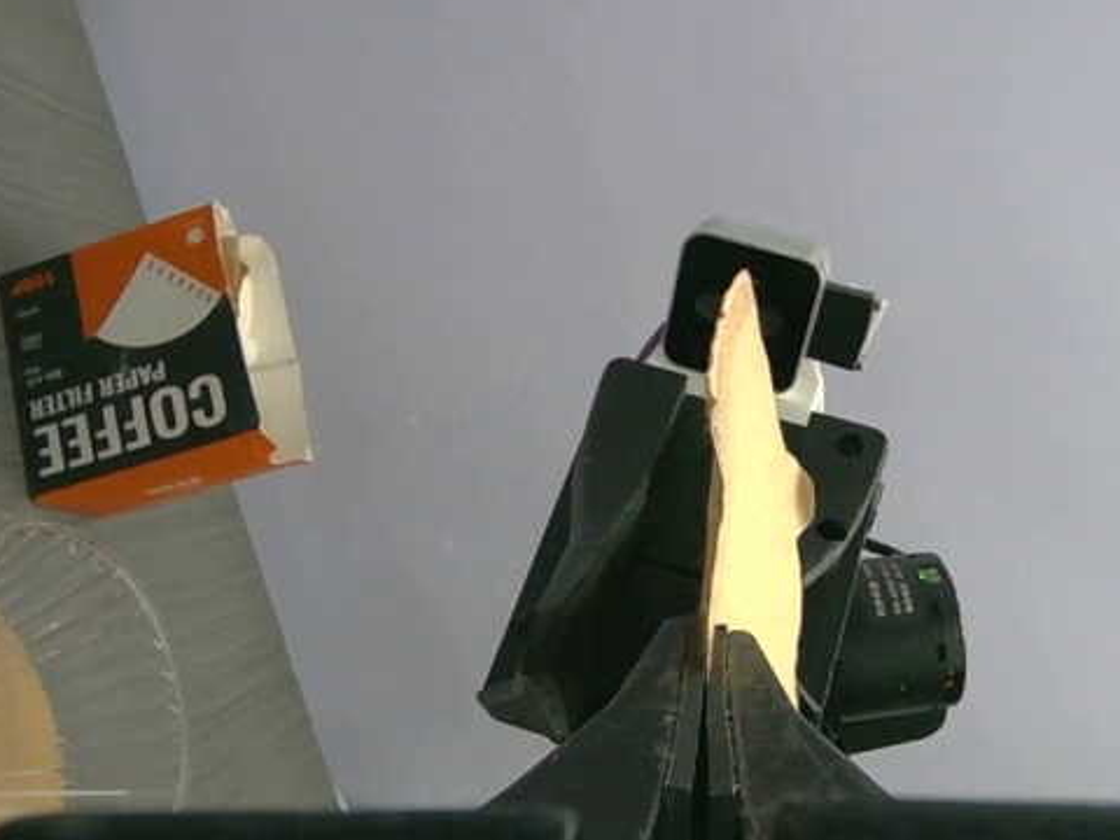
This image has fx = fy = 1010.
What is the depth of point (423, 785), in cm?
83.0
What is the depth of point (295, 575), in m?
0.808
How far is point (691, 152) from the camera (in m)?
0.774
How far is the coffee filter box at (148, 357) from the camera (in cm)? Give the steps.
Physical size ≈ 14.4 cm
Endpoints: (121, 236), (179, 496)
Apparent size = √((179 - 121)² + (496 - 236)²) = 266 px
Depth = focal length · physical size / apparent size = 1010 · 14.4 / 266 = 54.7 cm
